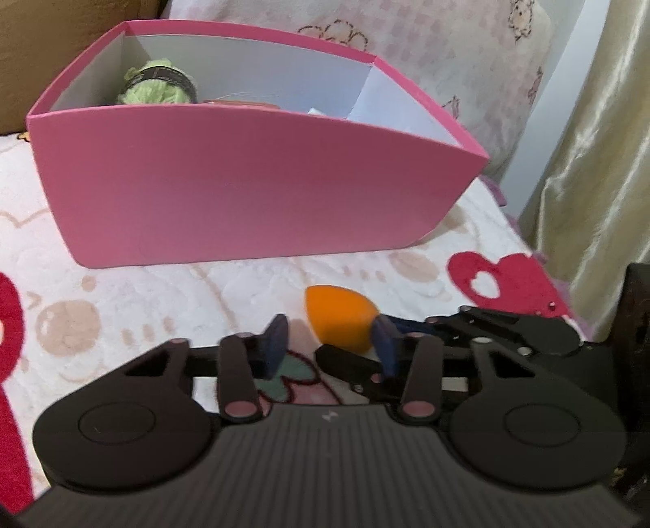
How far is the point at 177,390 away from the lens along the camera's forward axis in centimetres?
6.4

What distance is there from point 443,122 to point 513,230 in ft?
0.697

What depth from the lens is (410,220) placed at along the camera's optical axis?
23.3 centimetres

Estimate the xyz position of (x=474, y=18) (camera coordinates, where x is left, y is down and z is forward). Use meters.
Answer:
(-0.203, -0.337, 0.294)

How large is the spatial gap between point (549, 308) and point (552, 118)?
2.241 ft

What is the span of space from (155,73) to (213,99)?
0.361ft

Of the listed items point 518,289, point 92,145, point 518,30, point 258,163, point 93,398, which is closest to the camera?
point 93,398

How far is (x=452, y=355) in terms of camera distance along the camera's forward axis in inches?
3.44

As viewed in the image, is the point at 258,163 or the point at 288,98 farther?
the point at 288,98

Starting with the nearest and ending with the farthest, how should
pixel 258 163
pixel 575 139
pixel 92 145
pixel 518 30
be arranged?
1. pixel 92 145
2. pixel 258 163
3. pixel 518 30
4. pixel 575 139

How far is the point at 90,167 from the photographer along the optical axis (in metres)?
0.101

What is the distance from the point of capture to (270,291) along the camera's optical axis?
0.643 ft

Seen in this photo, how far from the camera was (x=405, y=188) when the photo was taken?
19.7 centimetres

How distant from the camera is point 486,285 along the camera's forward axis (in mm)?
272

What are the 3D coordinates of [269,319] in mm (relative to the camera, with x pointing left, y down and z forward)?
(38, 39, 183)

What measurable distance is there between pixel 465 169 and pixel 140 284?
236mm

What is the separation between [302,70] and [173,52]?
142 millimetres

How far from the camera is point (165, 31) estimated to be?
0.196 meters

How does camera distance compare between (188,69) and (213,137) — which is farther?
(188,69)

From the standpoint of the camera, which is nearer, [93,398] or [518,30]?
[93,398]

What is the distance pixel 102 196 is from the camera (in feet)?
0.382

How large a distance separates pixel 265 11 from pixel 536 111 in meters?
0.824

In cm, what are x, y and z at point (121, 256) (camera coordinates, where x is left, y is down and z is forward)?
(12.9, 0.0, 15.5)
